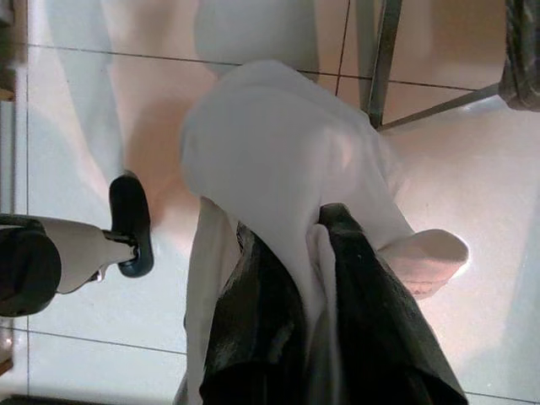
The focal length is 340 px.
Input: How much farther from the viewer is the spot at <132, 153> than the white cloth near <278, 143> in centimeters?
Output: By about 50.8 centimeters.
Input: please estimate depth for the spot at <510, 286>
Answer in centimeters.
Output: Close to 60.9 centimeters.
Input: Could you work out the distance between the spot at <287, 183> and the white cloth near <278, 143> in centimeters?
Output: It's about 1.7 centimeters.
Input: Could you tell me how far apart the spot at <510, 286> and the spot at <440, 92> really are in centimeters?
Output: 36.9 centimeters
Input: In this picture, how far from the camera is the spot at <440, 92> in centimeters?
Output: Estimated at 54.6 centimeters.
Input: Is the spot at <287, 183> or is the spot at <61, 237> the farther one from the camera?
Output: Farther: the spot at <61, 237>
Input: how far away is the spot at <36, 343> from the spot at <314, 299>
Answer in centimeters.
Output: Approximately 84.3 centimeters.
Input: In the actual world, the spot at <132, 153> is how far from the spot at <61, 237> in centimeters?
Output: Around 24.6 centimeters.
